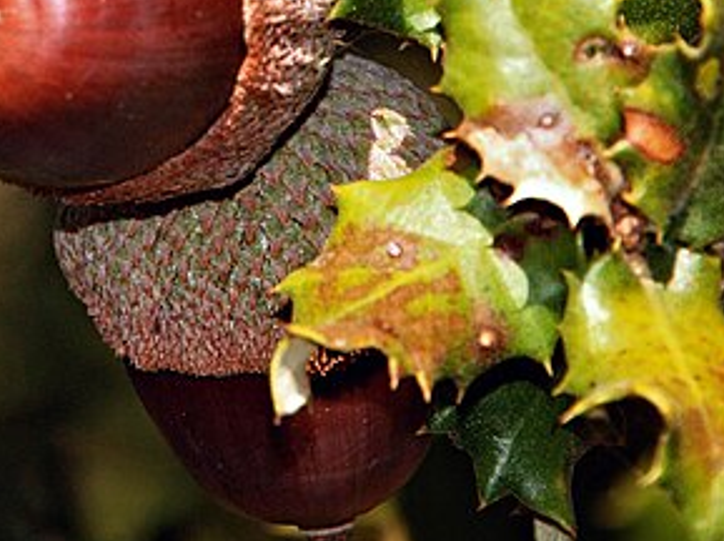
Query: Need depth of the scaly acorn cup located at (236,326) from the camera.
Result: Approximately 16.5 cm.
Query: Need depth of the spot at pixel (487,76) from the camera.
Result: Approximately 15.3 cm.
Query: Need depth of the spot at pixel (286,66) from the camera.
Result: Approximately 16.2 cm.
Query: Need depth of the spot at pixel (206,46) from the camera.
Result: Approximately 15.9 cm.
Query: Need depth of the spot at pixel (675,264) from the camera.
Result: Approximately 15.6 cm.
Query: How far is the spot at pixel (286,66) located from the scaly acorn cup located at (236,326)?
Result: Approximately 1.3 cm.
